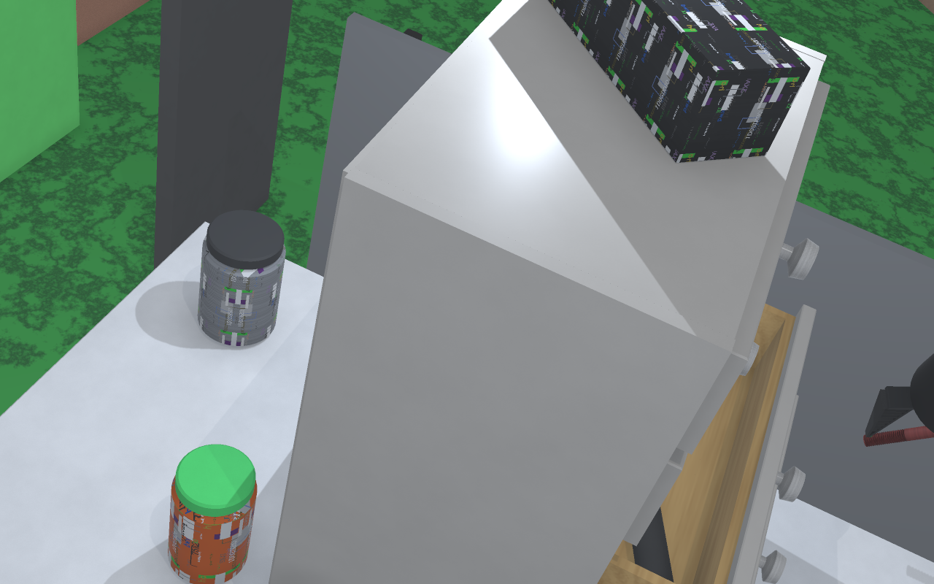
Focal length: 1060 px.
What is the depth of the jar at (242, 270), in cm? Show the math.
Actual size ≈ 14.1 cm
Endpoints: (236, 345), (247, 210)
Size in the image = √((247 − 236)² + (345 − 210)²) = 135 px
Depth = focal length × actual size / size in the image = 1060 × 14.1 / 135 = 110.7 cm
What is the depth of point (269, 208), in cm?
258.4
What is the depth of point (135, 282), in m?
2.32
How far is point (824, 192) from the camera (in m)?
3.19
